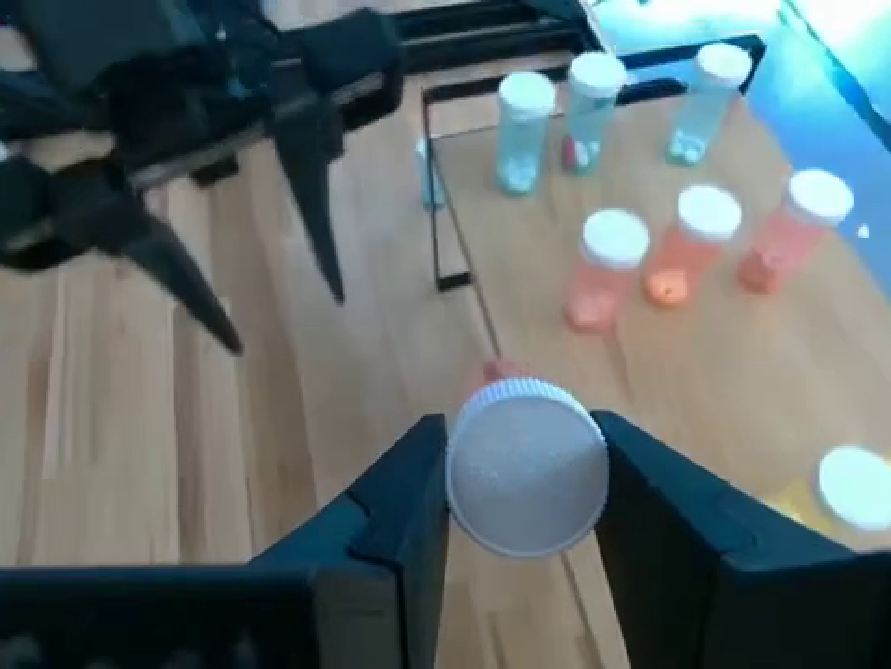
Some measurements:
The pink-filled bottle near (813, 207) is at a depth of 24.9 centimeters.
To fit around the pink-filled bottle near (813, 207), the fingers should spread 2.3 centimeters.
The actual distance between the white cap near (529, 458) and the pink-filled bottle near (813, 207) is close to 22.0 centimeters.
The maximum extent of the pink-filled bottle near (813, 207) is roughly 6.3 centimeters.
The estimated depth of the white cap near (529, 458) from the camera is 9.1 centimeters.
